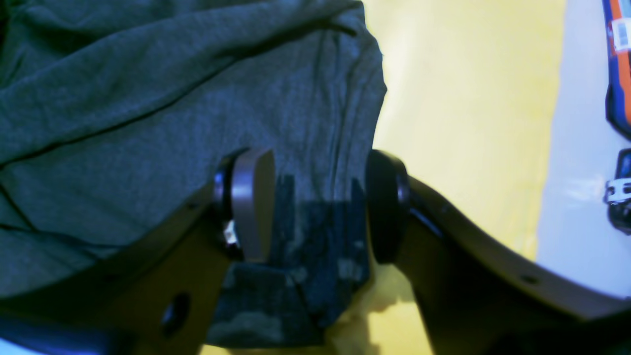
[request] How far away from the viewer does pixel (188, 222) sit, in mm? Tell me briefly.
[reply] 73 mm from the camera.
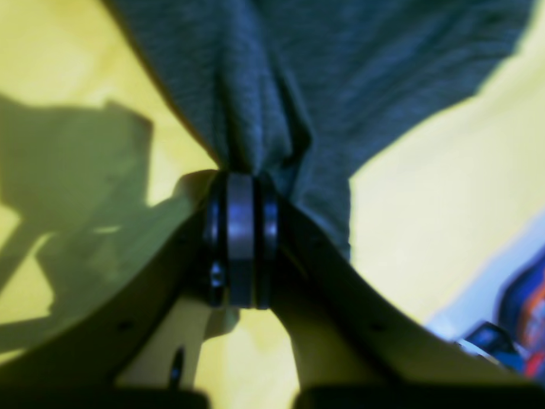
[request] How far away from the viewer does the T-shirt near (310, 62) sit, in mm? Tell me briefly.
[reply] 121 mm from the camera.
